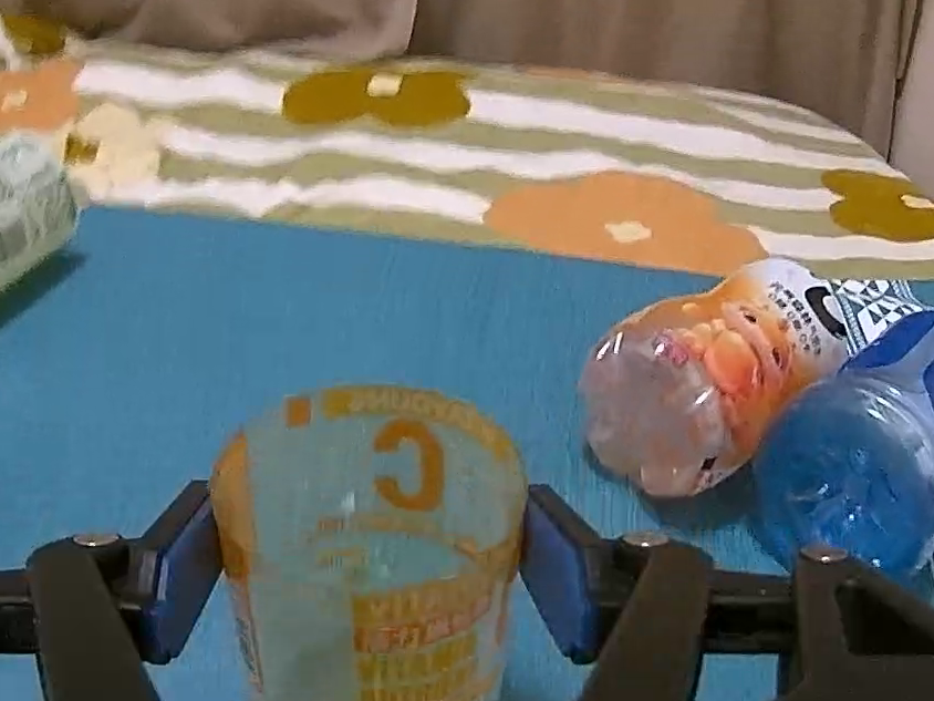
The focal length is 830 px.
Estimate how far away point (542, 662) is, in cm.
19.7
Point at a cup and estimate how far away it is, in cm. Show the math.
Position in the image: (369, 579)
Edges: (224, 557), (519, 557)
Apparent size = 519 - 224 = 295 px
True size ~ 4.4 cm
Distance = focal length * true size / apparent size = 830 * 4.4 / 295 = 12.4 cm
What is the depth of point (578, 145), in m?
1.066
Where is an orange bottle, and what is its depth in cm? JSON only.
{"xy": [706, 380], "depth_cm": 22.7}
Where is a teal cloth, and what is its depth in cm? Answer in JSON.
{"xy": [152, 380], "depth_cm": 32.8}
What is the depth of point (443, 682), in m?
0.121
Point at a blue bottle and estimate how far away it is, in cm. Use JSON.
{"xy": [872, 446], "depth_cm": 19.9}
